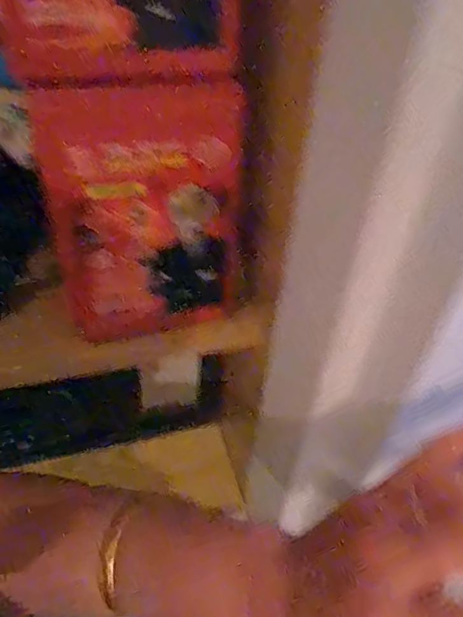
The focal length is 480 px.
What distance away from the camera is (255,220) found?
0.37 m

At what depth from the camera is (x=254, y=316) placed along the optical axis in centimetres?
42.0

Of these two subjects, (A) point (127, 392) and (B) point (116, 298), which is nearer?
(B) point (116, 298)

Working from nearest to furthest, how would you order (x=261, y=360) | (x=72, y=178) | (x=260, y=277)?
(x=72, y=178)
(x=260, y=277)
(x=261, y=360)

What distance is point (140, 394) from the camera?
438 millimetres

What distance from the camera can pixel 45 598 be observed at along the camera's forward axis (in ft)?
0.95

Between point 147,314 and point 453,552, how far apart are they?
0.28 m

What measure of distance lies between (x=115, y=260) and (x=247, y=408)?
19.5cm

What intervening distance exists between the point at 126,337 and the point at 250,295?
109 mm

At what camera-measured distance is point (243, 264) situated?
39.1 cm

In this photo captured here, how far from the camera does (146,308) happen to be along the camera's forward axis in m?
0.40

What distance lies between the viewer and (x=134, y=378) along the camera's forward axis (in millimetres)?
427

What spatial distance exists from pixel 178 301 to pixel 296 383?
144 millimetres

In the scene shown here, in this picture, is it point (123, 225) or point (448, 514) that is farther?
point (123, 225)

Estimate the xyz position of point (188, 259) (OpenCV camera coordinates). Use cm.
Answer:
(-3.3, -3.8, 37.5)

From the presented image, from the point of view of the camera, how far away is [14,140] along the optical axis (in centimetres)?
32.4

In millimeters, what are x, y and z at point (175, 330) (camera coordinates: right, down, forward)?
(-48, 19, 411)

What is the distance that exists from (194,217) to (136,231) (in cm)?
4.3

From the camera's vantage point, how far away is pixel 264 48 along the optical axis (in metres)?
0.30

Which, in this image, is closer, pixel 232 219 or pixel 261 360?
pixel 232 219

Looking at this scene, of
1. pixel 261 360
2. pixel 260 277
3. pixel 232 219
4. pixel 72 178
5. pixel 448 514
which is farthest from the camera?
pixel 261 360

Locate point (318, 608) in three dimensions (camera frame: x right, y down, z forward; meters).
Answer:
(0.037, 0.125, 0.202)
